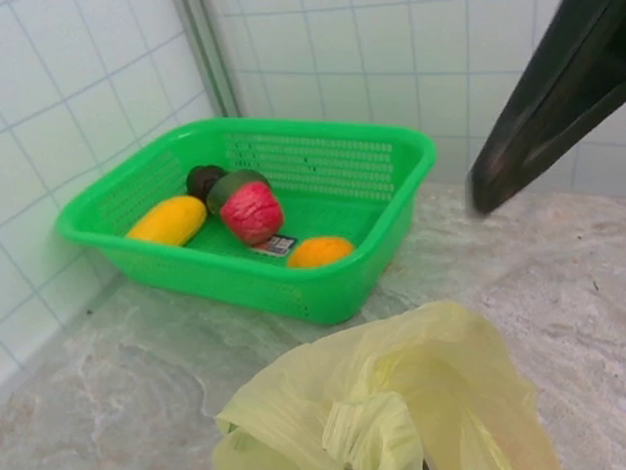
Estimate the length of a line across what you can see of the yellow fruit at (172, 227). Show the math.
True span ≈ 5.3 cm
Endpoints: (153, 208), (186, 241)
Span in pixels = √((186 - 153)² + (241 - 208)²) = 47 px
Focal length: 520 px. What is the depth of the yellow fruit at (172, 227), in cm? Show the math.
Depth = focal length × true span / span in pixels = 520 × 5.3 / 47 = 58.6 cm
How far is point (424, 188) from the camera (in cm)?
67.1
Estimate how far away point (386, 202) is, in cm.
63.1
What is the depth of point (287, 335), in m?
0.508
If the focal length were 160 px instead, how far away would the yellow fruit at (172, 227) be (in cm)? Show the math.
Depth = focal length × true span / span in pixels = 160 × 5.3 / 47 = 18.0 cm
